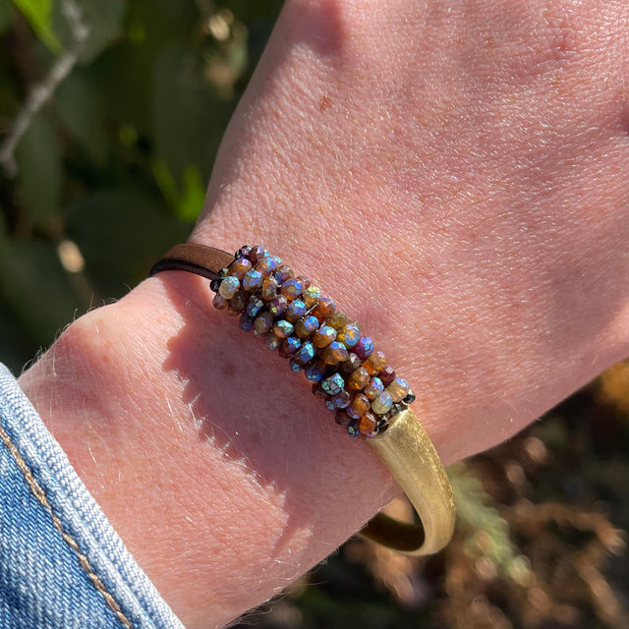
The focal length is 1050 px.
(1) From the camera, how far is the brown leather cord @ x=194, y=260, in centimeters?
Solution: Close to 18.7 cm.
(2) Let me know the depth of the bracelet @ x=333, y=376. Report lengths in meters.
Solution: Roughly 0.180 m.
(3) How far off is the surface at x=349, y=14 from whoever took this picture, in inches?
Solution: 7.9 in or so.
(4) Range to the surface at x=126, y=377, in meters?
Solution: It's about 0.180 m away.
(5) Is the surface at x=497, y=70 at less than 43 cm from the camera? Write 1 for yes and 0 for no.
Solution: 1
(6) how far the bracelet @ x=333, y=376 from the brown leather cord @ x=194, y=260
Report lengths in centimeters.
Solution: Somewhere around 3.3 cm.
